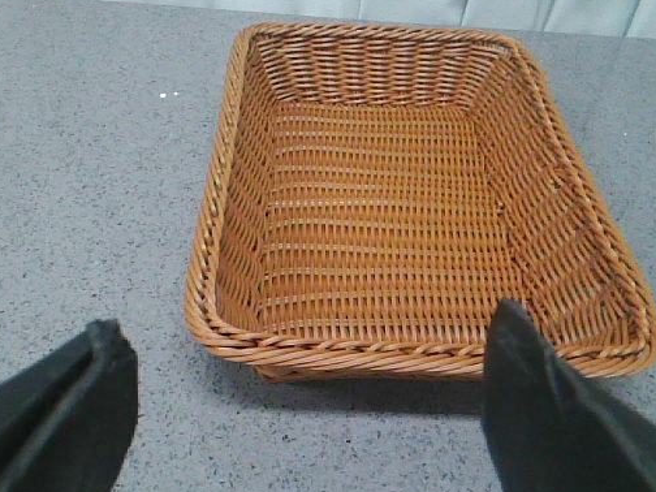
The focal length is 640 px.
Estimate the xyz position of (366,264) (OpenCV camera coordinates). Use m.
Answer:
(0.025, 0.012, 0.409)

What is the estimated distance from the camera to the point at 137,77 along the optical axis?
57.6 centimetres

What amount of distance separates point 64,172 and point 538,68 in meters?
0.37

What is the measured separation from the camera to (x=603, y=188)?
51.0 cm

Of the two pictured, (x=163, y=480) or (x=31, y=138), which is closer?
(x=163, y=480)

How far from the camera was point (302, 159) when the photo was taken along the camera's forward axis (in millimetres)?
489

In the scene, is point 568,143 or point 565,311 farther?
point 568,143

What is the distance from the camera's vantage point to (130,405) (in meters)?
0.11

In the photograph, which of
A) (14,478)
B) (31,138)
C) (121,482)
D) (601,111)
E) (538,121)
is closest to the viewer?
(14,478)

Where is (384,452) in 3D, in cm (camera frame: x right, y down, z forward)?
(2.9, 10.7, 33.5)

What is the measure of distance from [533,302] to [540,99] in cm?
16.3

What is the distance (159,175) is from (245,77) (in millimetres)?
99

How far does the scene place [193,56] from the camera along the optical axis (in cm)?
61.0

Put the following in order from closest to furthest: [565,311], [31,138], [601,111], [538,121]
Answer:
1. [565,311]
2. [538,121]
3. [31,138]
4. [601,111]

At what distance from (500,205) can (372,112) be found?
0.14 m

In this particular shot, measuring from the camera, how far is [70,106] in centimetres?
53.4

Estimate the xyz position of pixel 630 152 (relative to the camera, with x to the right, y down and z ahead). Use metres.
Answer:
(0.259, -0.080, 0.548)

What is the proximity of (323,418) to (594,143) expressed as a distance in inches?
14.27

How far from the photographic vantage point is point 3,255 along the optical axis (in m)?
0.41

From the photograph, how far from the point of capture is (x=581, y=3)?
0.69 metres

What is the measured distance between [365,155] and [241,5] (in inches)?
11.53

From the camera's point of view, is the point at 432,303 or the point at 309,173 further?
the point at 309,173

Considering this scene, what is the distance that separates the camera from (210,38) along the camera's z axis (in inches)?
25.09
